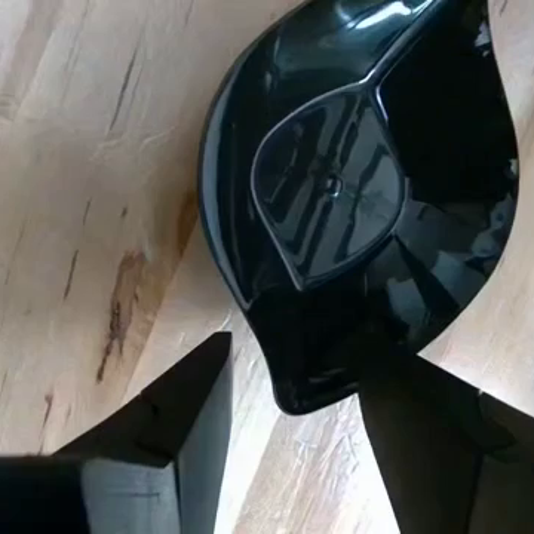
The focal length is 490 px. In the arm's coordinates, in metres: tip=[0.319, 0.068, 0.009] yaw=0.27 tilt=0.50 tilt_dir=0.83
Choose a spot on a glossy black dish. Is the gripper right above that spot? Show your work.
Glossy black dish: pixel (359, 153)
Where the gripper would land: (302, 349)
Offset right in the picture ≈ 0.015 m
Offset up in the picture ≈ 0.044 m
Picture right, in the arm's axes = (cos(yaw), sin(yaw)) = (cos(0.27), sin(0.27)) = (0.964, 0.267)
Picture up, in the arm's axes = (-sin(yaw), cos(yaw)) = (-0.267, 0.964)
Move = offset right × picture right + offset up × picture up = 0.015 × (0.964, 0.267) + 0.044 × (-0.267, 0.964) = (0.003, 0.046) m
New position = tip + move = (0.319, 0.068) + (0.003, 0.046) = (0.322, 0.114) m
Length of the move = √(0.003² + 0.046²) = 0.046 m
Lined up (within 0.02 m)? 0.046 ≥ 0.02, so no
